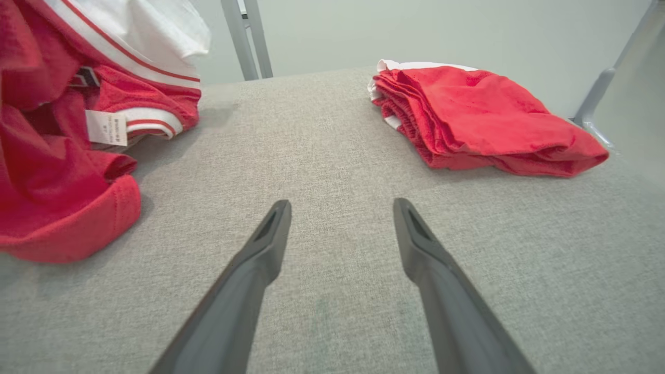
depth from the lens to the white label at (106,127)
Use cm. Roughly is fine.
20cm
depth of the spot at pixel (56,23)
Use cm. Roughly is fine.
16cm
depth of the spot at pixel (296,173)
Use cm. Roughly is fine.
22cm
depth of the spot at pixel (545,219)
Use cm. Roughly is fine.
18cm
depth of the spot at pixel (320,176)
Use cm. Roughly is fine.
22cm
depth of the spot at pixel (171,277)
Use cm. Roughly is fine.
16cm
